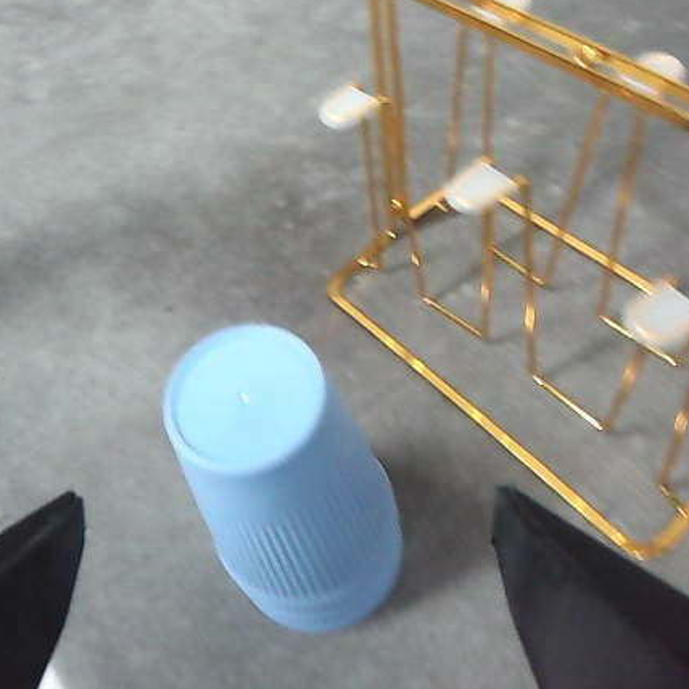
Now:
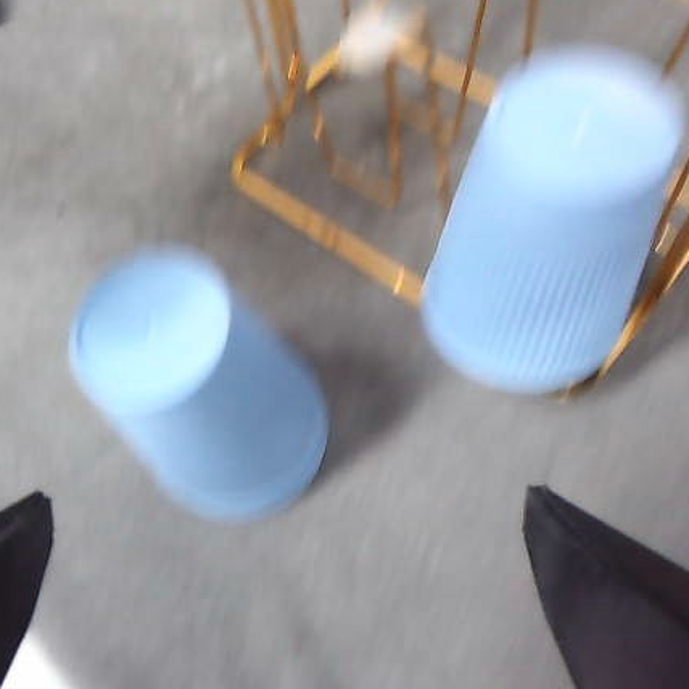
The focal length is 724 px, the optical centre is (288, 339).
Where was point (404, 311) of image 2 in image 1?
[483, 442]
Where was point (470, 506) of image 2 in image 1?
hidden
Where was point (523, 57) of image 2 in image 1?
[618, 217]
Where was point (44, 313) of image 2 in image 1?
[140, 399]
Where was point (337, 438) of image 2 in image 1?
[406, 563]
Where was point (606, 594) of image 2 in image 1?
on the gripper
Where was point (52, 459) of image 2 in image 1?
[126, 540]
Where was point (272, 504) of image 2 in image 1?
[333, 619]
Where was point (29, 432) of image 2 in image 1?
[109, 510]
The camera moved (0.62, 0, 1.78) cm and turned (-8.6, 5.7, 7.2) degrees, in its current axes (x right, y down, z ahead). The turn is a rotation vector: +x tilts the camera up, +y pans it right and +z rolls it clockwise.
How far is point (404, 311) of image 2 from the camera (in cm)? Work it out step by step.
In image 1: (483, 442)
Lens distortion: small
Corrected for the turn = (483, 442) rotated by (8.6, -5.7, -7.2) degrees = (411, 312)
Disparity in x = 411 - 404 = 7 px, too small to triangulate
Depth ≈ 36.4 cm
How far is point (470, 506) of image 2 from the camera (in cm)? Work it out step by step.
In image 1: hidden, so can't triangulate
Depth ≈ 32.1 cm
